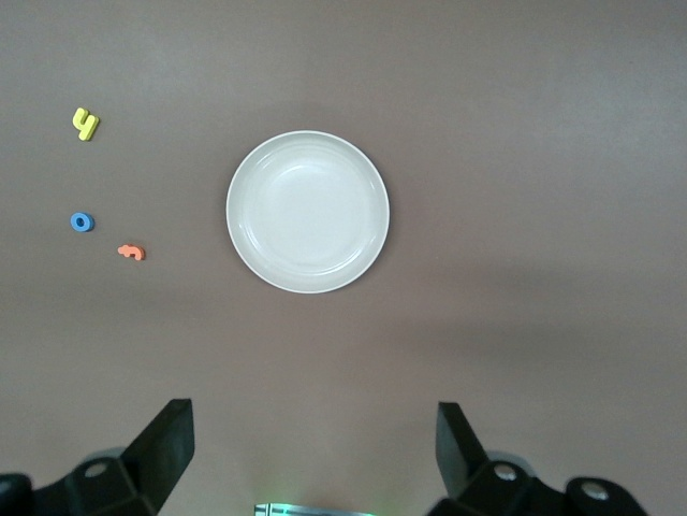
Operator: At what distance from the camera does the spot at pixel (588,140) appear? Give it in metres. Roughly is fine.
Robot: The estimated depth of the spot at pixel (588,140) from the camera is 0.50 m.
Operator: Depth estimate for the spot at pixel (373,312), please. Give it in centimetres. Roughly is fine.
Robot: The camera is separated from the spot at pixel (373,312) by 56 cm.
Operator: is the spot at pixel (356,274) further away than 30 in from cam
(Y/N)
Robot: N
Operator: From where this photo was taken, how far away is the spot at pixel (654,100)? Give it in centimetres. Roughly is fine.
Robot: Looking through the camera, the spot at pixel (654,100) is about 49 cm away.
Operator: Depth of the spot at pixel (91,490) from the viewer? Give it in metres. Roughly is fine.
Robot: The spot at pixel (91,490) has a depth from the camera of 0.10 m.
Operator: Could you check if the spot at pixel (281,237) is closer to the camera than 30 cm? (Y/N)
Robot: N
